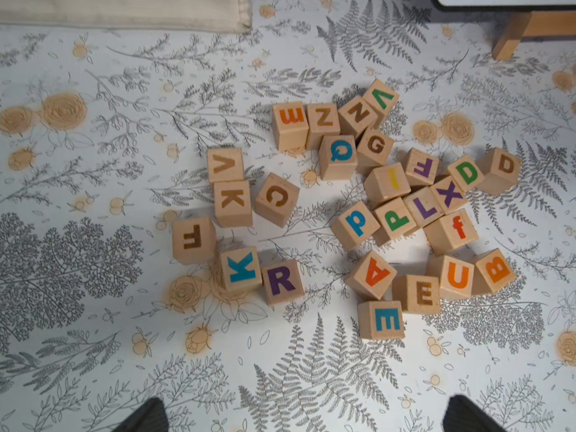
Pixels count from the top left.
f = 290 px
1. A mislabeled point sits on the plain block near (379, 313) although it was supposed to mark the pale wooden block near (231, 192). Is the mistake an offset to the right or left?
right
2. Which way, left or right in the camera view, would the plain block near (379, 313) need to slide to close the horizontal gap with the pale wooden block near (231, 192)?
left
